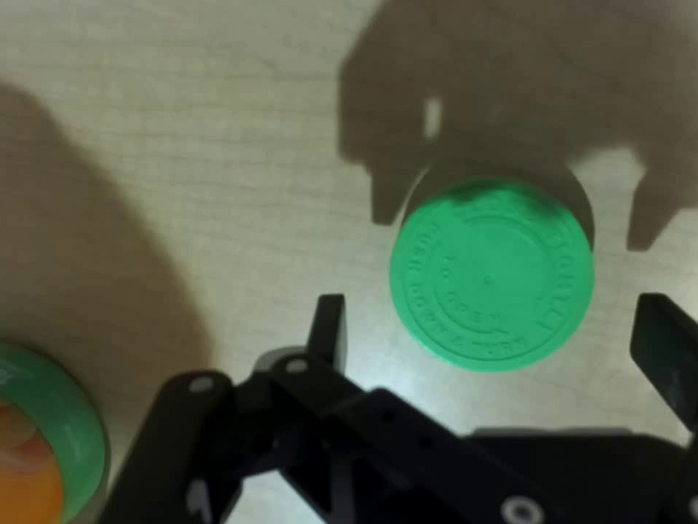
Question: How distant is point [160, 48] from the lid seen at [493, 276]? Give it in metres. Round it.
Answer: 0.15 m

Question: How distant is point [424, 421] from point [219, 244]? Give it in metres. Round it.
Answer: 0.14 m

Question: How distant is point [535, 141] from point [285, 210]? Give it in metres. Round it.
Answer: 0.10 m

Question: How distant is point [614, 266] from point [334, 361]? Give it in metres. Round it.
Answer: 0.12 m

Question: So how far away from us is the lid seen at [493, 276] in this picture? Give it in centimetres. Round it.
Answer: 18 cm

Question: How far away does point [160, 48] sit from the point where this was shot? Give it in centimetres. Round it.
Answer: 20 cm

